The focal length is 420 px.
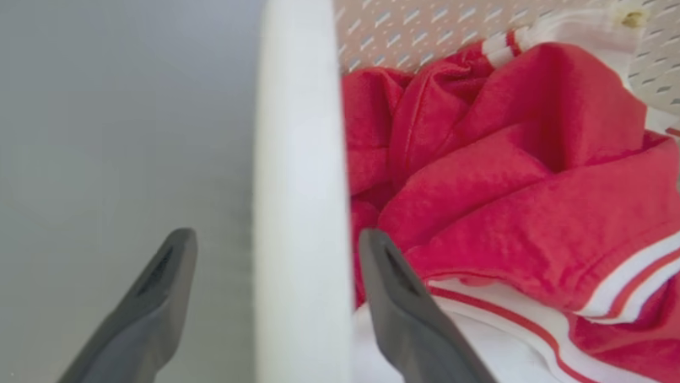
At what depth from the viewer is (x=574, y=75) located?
0.146 m

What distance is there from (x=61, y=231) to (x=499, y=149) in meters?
0.187

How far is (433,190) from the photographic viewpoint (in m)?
0.147

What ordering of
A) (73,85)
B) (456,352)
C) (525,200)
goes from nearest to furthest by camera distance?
(456,352), (525,200), (73,85)

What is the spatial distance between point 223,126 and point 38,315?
0.421 feet

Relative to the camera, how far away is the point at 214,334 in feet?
0.634

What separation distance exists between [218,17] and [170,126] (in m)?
0.065

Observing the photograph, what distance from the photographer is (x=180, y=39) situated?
0.684ft

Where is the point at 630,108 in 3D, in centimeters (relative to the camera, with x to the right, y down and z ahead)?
(9.5, -2.7, 15.5)

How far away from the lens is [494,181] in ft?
0.476

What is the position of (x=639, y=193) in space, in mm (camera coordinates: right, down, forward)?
(92, 1, 144)

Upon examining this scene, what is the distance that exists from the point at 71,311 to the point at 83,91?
10.7cm

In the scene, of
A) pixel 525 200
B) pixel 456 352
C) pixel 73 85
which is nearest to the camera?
pixel 456 352

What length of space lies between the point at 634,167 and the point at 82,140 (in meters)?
0.219

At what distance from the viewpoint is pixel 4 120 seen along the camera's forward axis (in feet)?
0.559

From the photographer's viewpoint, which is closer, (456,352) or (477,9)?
(456,352)

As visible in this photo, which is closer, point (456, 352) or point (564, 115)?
point (456, 352)

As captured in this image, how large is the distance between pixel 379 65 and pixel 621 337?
0.132 m

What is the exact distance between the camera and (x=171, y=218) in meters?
0.196

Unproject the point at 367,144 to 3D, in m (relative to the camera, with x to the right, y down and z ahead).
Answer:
(0.011, -0.019, 0.180)

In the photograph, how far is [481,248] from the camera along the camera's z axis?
0.135 meters

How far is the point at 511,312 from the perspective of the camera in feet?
0.480
